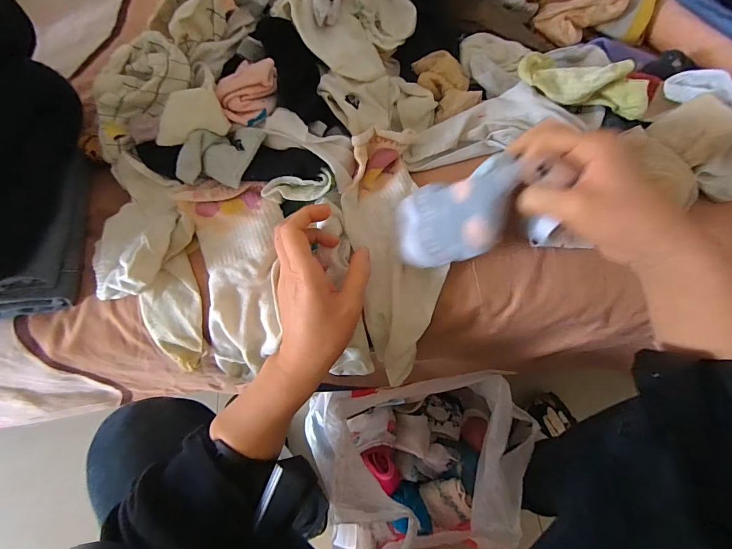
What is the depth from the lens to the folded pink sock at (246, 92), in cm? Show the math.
Edges: (246, 60), (246, 126)
True size parallel to the image plane ≈ 6.2 cm
Size in pixels = 126 - 60 = 66 px
Focal length ≈ 370 px
Depth = focal length * true size / size in pixels = 370 * 6.2 / 66 = 34.8 cm
